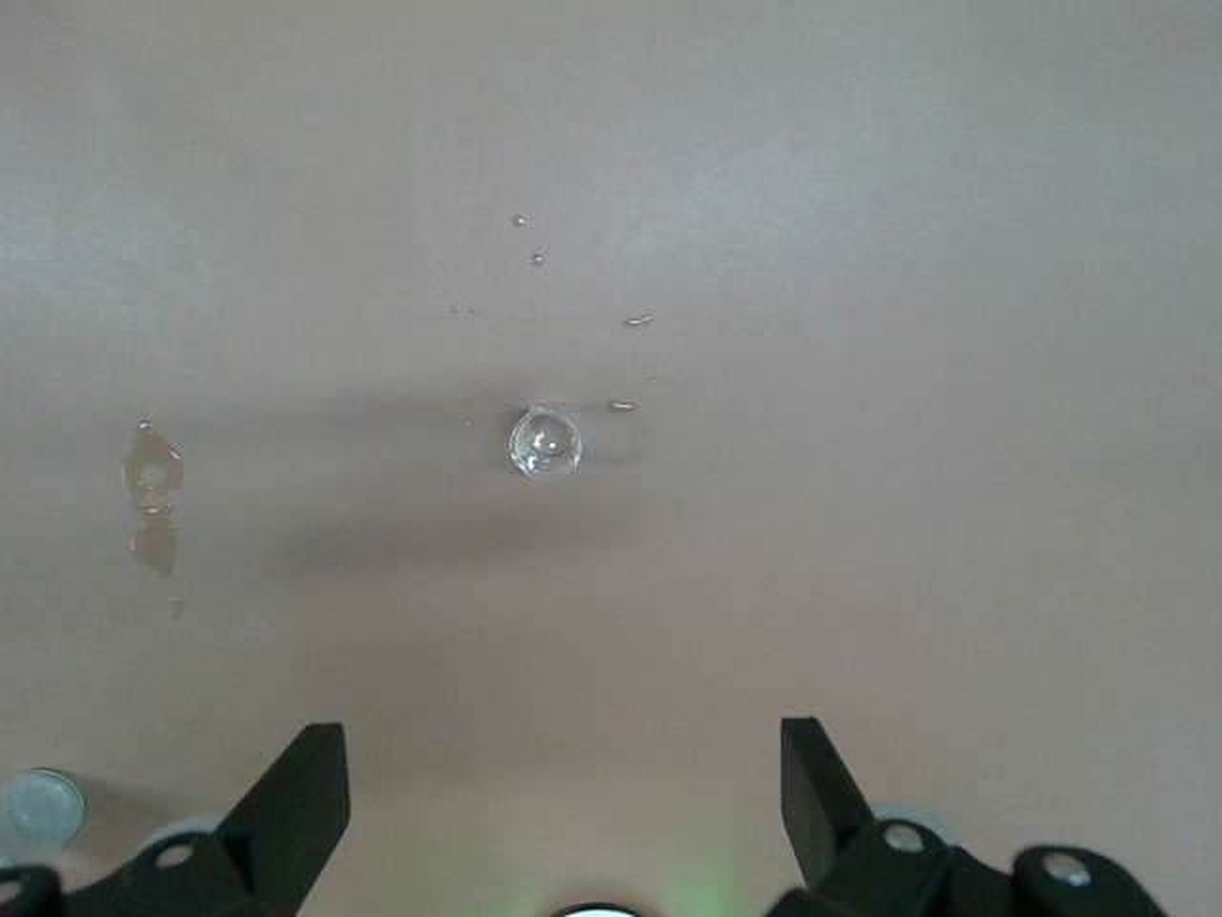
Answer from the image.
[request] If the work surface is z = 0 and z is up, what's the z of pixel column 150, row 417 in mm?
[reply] Its height is 0 mm.
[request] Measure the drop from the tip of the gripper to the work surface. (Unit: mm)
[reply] The tips are 437 mm up.
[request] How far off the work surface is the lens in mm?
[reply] It's 583 mm up.
